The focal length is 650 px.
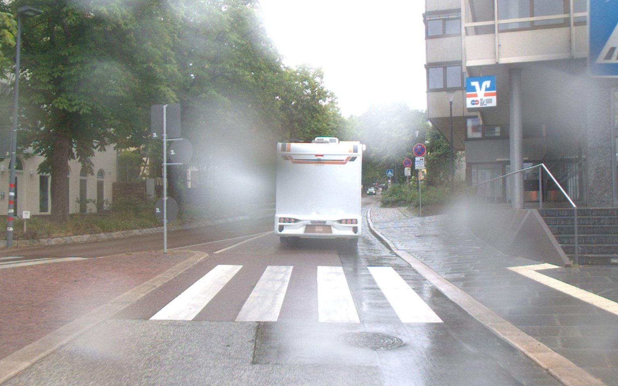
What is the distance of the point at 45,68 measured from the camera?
19.9 meters

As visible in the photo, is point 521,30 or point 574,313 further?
point 574,313

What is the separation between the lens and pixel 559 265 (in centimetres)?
1129

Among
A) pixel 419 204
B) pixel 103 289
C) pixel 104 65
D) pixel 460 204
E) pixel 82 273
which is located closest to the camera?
pixel 103 289

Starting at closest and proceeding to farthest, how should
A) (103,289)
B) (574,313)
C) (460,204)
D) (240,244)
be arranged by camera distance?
(574,313)
(103,289)
(240,244)
(460,204)

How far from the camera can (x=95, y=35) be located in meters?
19.6

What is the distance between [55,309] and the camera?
8.33m

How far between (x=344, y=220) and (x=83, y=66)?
39.8 feet

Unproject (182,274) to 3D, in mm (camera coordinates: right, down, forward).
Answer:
(-2282, 1410, 11798)

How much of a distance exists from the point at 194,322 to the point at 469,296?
399 centimetres

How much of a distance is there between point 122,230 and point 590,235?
51.6ft

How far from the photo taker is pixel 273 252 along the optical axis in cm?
1618

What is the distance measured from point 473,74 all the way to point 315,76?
32.8m

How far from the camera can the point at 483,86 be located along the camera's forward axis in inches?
896

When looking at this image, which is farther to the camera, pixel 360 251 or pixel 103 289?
pixel 360 251

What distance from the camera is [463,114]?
43.6m

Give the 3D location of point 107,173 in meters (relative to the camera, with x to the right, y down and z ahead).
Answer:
(-11.42, -1.05, 37.14)

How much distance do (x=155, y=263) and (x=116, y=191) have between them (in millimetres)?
25780

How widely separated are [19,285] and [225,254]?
19.1 feet

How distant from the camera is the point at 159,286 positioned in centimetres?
1015

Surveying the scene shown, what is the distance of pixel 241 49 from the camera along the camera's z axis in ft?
97.8

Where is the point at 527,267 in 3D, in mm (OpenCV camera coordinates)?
(3877, 1253, 11413)

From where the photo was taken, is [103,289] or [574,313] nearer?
[574,313]
